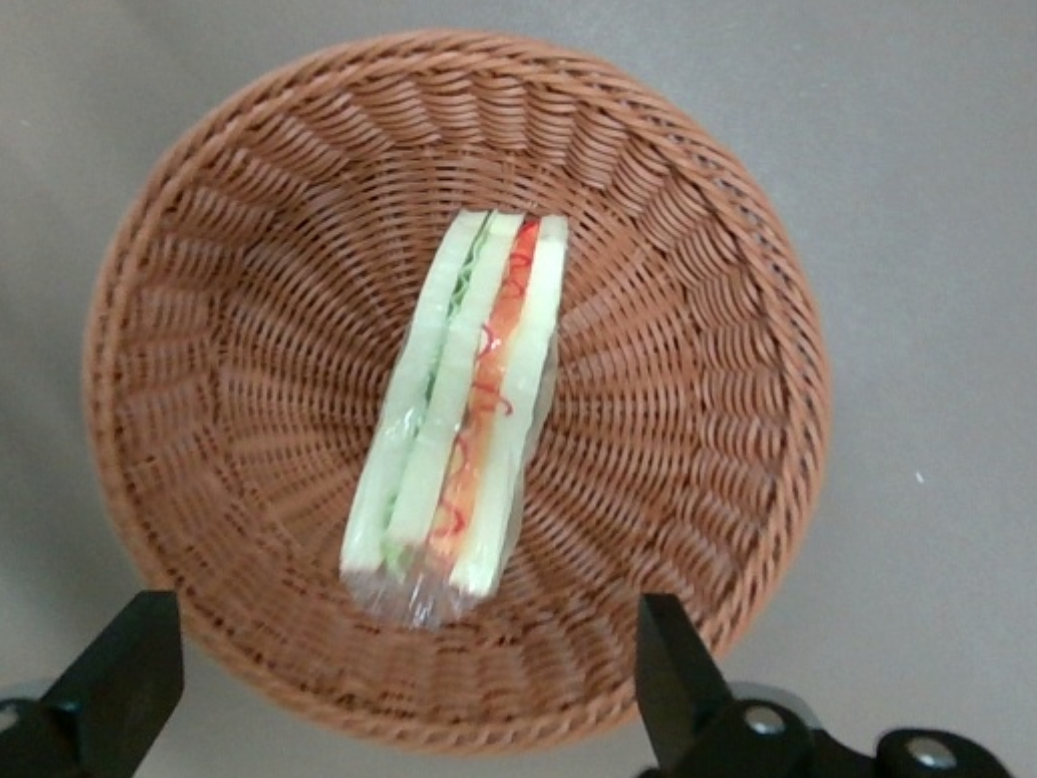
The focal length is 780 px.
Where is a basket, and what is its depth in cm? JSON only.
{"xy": [227, 367], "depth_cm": 35.1}
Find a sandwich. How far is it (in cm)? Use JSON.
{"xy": [464, 416], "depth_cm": 25.7}
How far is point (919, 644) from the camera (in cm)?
35.9
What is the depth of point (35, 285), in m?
0.37
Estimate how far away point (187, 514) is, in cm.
34.2
